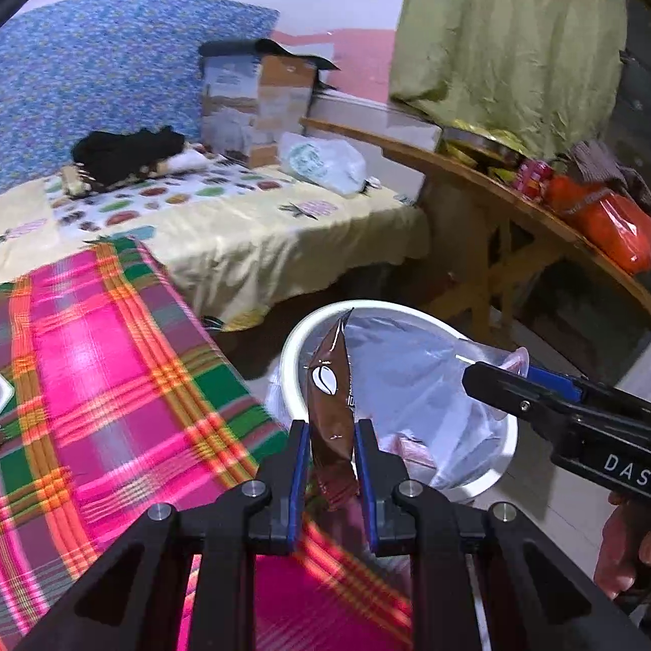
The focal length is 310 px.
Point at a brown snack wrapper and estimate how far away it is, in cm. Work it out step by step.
Location: (330, 403)
Edges: (308, 412), (352, 410)
Size in the image = sqrt((352 - 308)**2 + (412 - 410)**2) = 44 px
Physical size ~ 1.7 cm
Distance = focal length * physical size / size in the image = 310 * 1.7 / 44 = 12.0 cm
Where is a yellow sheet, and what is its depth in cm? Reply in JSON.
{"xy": [240, 255], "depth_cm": 58.8}
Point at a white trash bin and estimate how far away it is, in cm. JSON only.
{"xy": [285, 401], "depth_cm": 23.6}
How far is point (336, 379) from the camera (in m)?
0.128
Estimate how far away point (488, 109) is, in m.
0.753
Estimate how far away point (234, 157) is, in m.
1.052
